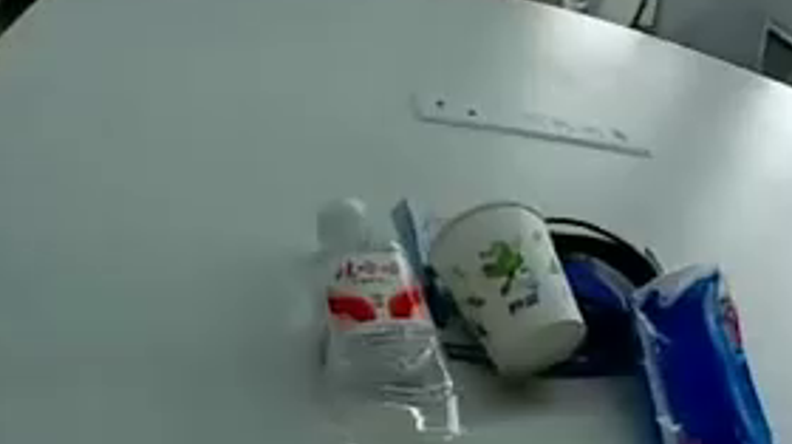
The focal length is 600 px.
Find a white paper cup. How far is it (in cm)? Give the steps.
Position in the image: (499, 264)
Opposite edges: (471, 210), (549, 367)
Span in pixels = √((549 - 471)² + (367 - 210)²) = 175 px
Real span ≈ 9.7 cm
Depth = focal length · real span / span in pixels = 600 · 9.7 / 175 = 33.3 cm
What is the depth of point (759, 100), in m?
1.184
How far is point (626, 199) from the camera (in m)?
0.573
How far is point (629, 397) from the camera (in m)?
0.354
